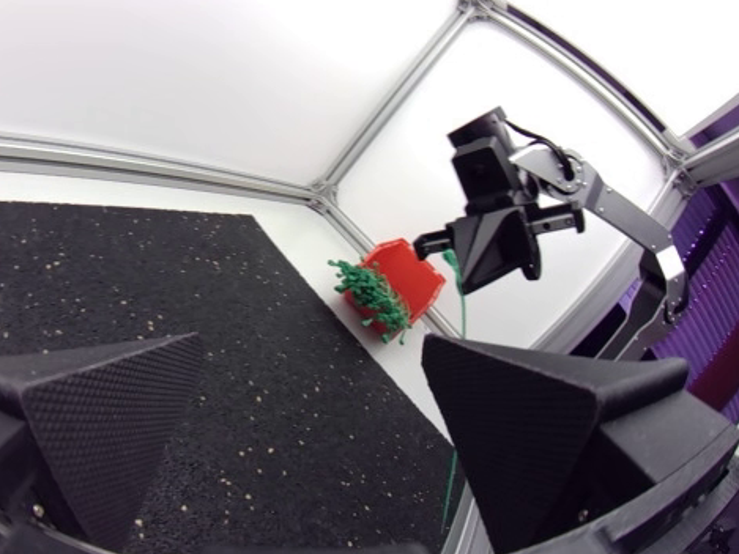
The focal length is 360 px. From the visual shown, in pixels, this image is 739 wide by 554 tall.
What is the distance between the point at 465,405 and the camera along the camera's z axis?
0.08 m

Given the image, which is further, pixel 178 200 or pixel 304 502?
pixel 178 200

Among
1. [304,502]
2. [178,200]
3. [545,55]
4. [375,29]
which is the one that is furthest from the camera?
[545,55]

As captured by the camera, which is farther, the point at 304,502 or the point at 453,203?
the point at 453,203

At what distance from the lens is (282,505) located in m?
0.26

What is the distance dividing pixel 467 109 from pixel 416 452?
2.605 feet

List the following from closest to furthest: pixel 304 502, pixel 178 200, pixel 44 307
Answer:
pixel 44 307 < pixel 304 502 < pixel 178 200

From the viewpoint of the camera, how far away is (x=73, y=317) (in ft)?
0.76

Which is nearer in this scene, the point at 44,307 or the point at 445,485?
the point at 44,307

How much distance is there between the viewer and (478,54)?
798mm

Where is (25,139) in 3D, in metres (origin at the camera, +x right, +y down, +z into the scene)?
(-0.430, -0.170, 0.269)

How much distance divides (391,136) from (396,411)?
0.71 m

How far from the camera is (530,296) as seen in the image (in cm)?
83.0

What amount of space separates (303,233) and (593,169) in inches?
23.62

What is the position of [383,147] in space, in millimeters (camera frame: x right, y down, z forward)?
(46, -352, 930)

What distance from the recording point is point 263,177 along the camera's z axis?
2.542ft

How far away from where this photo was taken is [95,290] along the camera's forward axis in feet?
0.89

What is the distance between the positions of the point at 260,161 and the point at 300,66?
23.1 centimetres

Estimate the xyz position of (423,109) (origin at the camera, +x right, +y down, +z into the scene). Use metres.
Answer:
(0.156, -0.442, 0.876)

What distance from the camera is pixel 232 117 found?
57.1cm

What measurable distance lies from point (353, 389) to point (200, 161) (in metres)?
0.49

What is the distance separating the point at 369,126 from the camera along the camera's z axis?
904 mm

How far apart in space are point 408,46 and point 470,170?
69.0 cm
